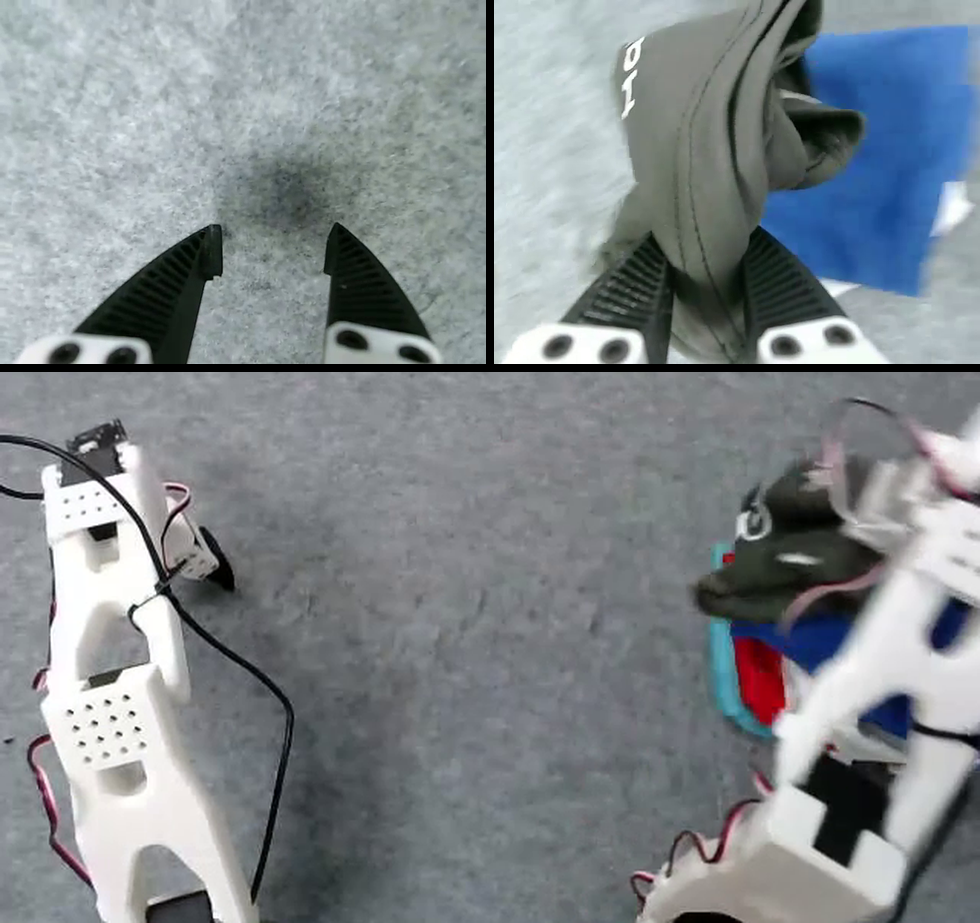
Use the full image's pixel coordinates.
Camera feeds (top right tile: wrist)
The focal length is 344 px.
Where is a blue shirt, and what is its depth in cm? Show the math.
Location: (874, 174)
Endpoints: (840, 278), (906, 29)
Apparent size = √((906 - 840)² + (278 - 29)²) = 258 px
Physical size ≈ 19.3 cm
Depth = focal length × physical size / apparent size = 344 × 19.3 / 258 = 25.7 cm
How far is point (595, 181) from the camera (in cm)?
29.0
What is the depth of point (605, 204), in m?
0.290
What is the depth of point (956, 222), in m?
0.273
